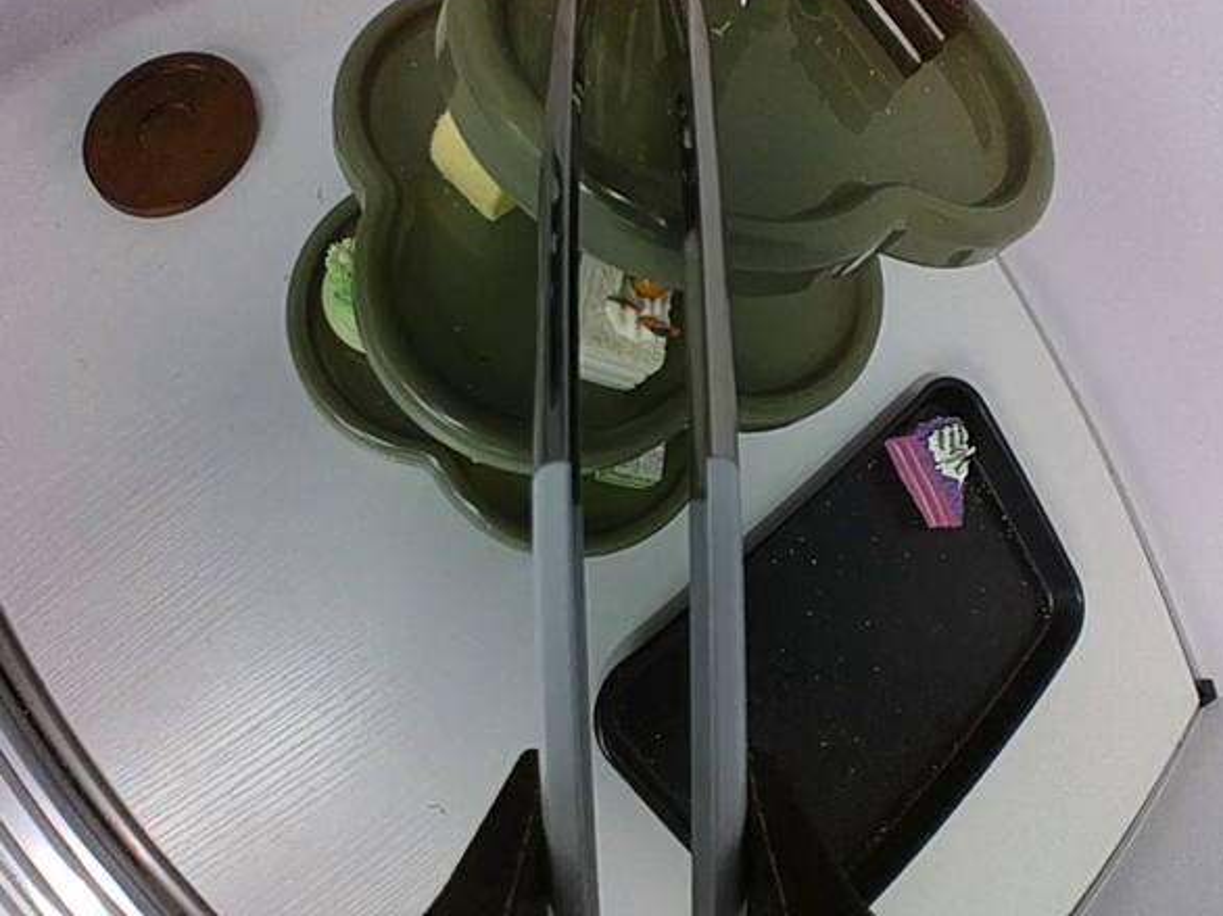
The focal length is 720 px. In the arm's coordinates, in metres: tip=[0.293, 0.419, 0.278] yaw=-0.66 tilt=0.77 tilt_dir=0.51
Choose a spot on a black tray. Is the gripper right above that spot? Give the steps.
Black tray: pixel (835, 687)
Where the gripper would land: (458, 641)
Gap right in the image ≈ 0.227 m
Gap up in the image ≈ -0.039 m
Image right, in the arm's axes = (cos(yaw), sin(yaw)) = (cos(-0.66), sin(-0.66)) = (0.790, -0.613)
Image up, in the arm's axes = (-sin(yaw), cos(yaw)) = (0.613, 0.790)
Move = gap right × image right + gap up × image up = 0.227 × (0.790, -0.613) + (-0.039) × (0.613, 0.790) = (0.155, -0.170) m
Goal = tip + move = (0.293, 0.419) + (0.155, -0.170) = (0.448, 0.249) m
Length of the move = √(0.155² + (-0.170)²) = 0.230 m
Lined up (within 0.02 m)? 0.230 ≥ 0.02, so no
